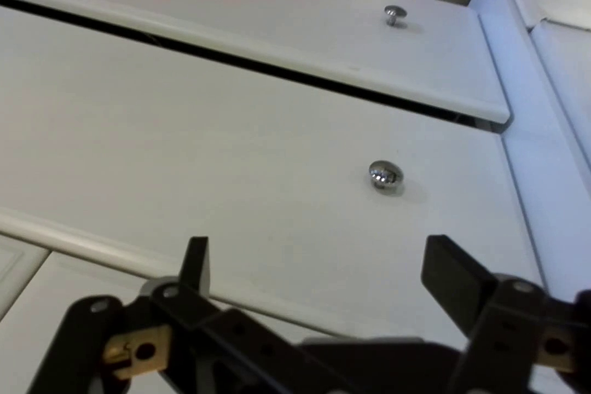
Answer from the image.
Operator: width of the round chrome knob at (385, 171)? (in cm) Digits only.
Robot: 3.0
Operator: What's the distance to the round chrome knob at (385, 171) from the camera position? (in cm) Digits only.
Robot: 35.9
